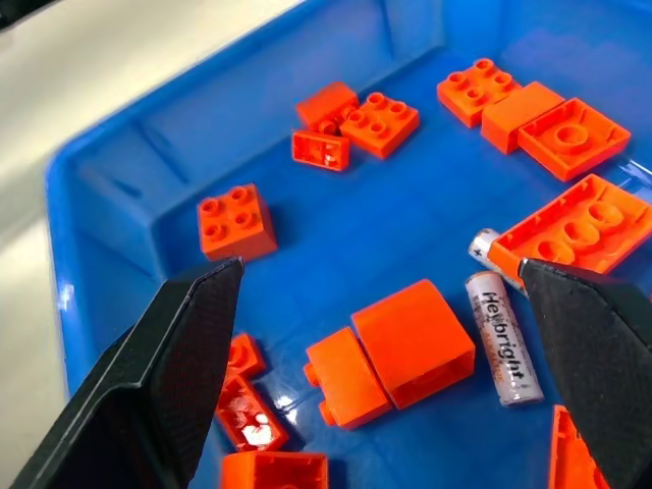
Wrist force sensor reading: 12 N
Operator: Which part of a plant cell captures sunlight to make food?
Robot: The chloroplast
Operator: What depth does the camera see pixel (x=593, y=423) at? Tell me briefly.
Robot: Approximately 7.3cm.
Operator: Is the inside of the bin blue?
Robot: Yes, the inside of the bin is blue.
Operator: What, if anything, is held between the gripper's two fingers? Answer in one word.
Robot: Nothing
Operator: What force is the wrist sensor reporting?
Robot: The wrist sensor is reporting a force of 12 N.
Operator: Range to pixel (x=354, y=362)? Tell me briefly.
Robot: Roughly 14.7cm from the viewpoint.
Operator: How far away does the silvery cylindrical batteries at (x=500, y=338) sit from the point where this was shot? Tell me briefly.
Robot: About 14.4cm.
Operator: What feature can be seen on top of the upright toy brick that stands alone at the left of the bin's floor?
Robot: It has round, hollow-looking studs on top.
